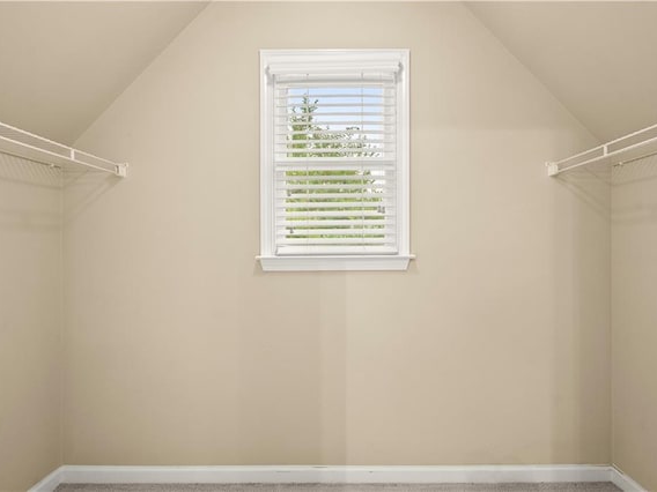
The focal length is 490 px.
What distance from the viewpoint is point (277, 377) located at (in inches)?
94.9

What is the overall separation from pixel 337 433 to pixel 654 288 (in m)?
1.59

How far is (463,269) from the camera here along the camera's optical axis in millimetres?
2406

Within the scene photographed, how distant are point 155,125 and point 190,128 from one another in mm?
174

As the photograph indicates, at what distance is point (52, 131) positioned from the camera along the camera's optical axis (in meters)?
2.25

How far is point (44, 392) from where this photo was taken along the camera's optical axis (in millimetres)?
2288

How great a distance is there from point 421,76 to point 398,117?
230 mm

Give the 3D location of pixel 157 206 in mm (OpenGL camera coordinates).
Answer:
(-847, 198, -2406)

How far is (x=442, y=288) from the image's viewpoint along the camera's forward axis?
2.41 metres

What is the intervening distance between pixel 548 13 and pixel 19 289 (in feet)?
8.29

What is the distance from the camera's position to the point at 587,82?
2.14m

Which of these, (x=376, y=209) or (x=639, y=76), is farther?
(x=376, y=209)

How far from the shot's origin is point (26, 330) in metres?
2.16

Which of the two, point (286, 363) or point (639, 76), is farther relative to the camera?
point (286, 363)

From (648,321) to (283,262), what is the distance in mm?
1668

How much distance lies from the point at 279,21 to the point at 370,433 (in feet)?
6.87

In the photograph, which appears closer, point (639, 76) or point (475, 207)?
point (639, 76)

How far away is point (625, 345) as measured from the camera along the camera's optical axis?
2.31 metres

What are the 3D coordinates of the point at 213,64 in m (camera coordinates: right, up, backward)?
(-0.57, 0.90, -2.41)

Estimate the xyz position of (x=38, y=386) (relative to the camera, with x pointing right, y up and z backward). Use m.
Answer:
(-1.34, -0.65, -2.25)

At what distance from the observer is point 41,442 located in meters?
2.27
